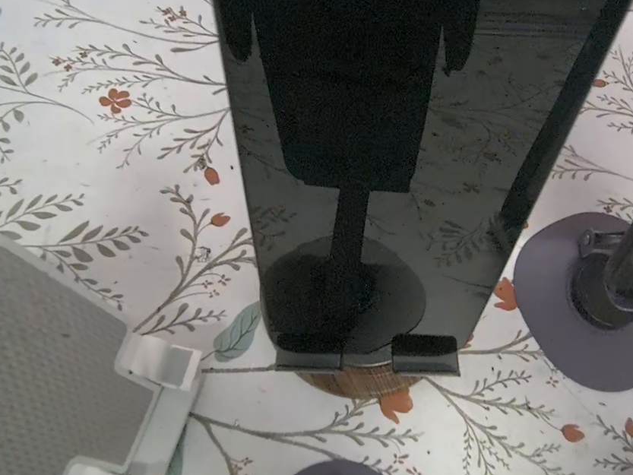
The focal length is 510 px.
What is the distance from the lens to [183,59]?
0.293m

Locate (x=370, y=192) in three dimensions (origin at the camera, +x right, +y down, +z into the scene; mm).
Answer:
(13, -9, 123)

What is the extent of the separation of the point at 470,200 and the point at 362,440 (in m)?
0.128

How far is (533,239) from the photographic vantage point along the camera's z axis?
252mm

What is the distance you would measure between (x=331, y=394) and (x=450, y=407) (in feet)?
0.174

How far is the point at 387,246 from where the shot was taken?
13.9 centimetres

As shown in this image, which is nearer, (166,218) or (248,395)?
(248,395)

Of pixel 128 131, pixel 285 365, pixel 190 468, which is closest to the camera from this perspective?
pixel 285 365

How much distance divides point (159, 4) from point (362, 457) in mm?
255

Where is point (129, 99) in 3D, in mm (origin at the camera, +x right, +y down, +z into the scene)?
(-96, -65, 282)

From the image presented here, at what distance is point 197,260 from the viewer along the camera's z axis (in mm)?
246

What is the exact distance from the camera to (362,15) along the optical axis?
0.092m

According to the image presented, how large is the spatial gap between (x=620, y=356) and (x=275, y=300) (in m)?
0.172

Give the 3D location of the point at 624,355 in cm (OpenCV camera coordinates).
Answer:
(14.5, 5.2, 22.6)

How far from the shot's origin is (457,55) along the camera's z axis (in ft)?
0.314

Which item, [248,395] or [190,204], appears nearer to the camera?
[248,395]

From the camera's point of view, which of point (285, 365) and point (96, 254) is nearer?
point (285, 365)

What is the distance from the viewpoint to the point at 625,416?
8.49 inches

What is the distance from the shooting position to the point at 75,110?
27.9cm

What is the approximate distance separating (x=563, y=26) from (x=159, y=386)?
184mm

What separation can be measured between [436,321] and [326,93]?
0.091m

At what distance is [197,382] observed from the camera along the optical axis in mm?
216

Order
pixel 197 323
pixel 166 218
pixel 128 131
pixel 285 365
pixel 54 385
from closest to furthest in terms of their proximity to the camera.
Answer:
pixel 54 385 < pixel 285 365 < pixel 197 323 < pixel 166 218 < pixel 128 131
